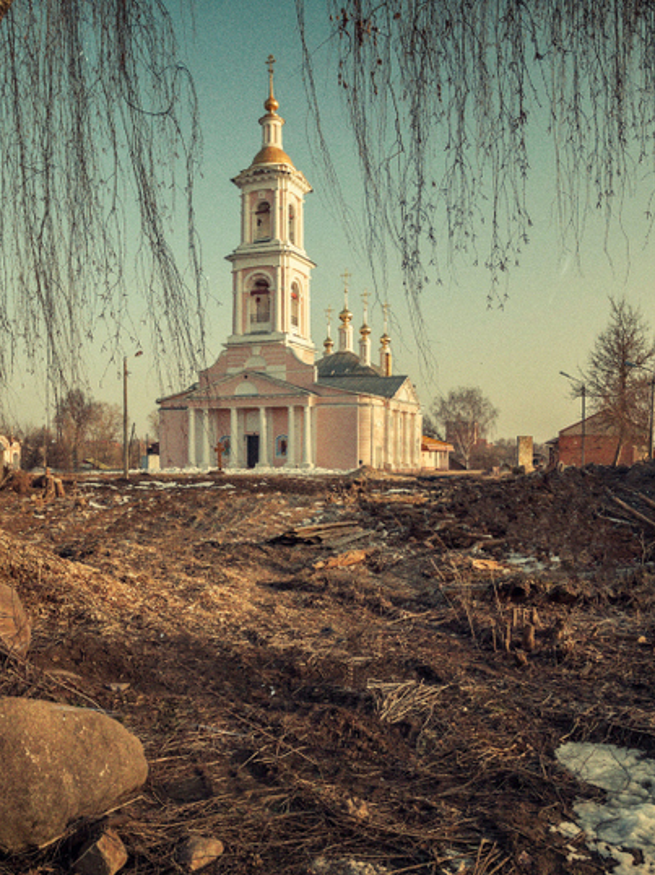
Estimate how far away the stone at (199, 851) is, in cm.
260.0
